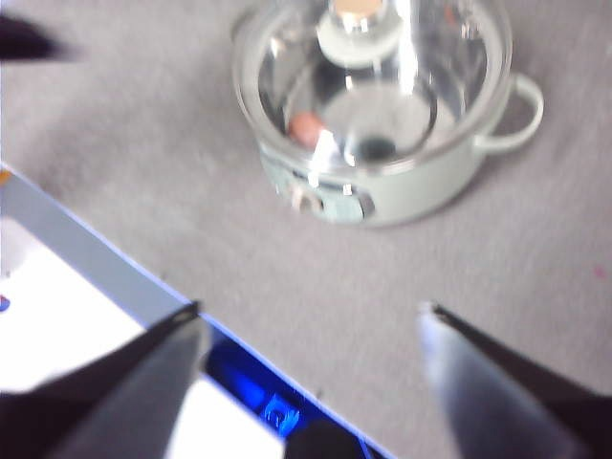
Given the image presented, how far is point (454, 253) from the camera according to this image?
0.444m

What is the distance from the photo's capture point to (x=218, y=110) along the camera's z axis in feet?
1.831

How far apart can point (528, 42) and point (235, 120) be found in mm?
363

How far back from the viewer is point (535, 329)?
1.332 feet

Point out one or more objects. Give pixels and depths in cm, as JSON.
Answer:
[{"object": "pot", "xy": [402, 196], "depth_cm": 38.0}]

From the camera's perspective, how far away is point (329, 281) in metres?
0.457

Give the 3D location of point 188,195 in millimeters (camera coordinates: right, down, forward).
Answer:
(-151, -40, 522)

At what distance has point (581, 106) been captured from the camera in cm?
47.2

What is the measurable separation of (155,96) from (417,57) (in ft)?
1.138

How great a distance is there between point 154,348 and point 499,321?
0.388 meters

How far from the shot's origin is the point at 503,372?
0.289 feet

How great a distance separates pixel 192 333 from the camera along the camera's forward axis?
116 mm

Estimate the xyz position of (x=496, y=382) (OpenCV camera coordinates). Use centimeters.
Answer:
(3.8, 3.2, 9.0)

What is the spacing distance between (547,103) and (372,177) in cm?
26.9

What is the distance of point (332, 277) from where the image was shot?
0.458m

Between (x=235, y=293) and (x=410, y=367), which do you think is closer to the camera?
(x=410, y=367)

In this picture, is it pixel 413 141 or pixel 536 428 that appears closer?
pixel 536 428
